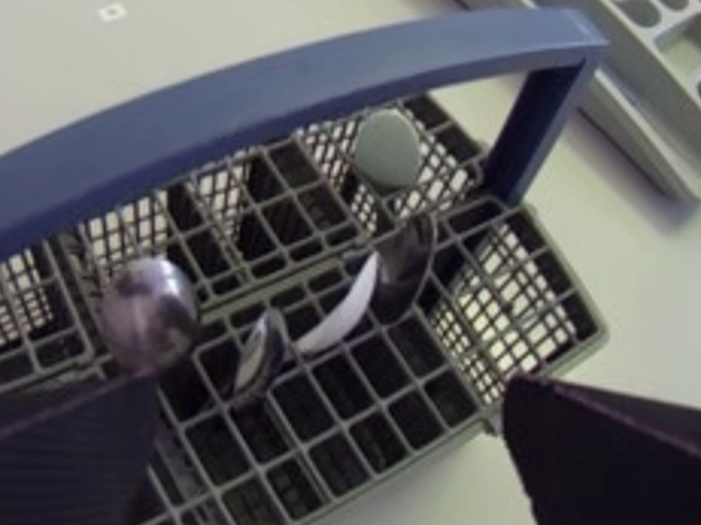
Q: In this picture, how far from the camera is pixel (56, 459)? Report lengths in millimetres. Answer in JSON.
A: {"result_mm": 72}
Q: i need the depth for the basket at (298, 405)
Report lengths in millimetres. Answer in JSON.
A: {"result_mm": 214}
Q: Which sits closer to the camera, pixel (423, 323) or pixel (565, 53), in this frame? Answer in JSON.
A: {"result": "pixel (565, 53)"}
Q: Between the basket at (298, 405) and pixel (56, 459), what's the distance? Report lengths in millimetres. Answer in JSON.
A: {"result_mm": 144}
